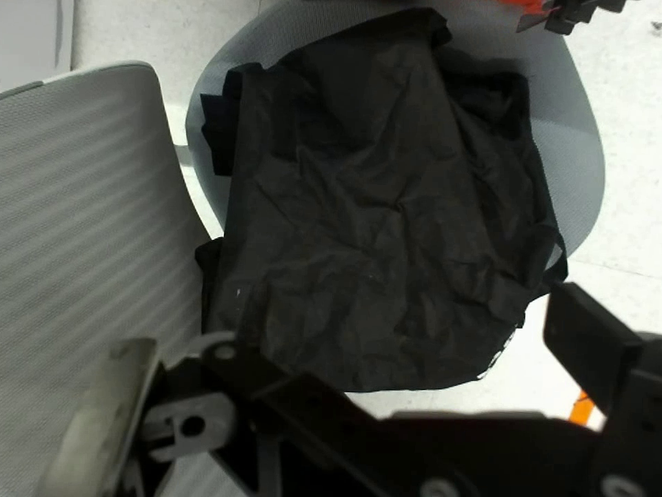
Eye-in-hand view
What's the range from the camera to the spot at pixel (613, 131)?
109.5 cm

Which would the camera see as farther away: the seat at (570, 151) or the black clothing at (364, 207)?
The seat

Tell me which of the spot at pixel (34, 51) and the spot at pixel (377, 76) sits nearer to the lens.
The spot at pixel (377, 76)

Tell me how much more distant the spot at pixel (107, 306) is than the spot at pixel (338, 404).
37.2 cm

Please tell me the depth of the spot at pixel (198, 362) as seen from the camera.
11.2 cm

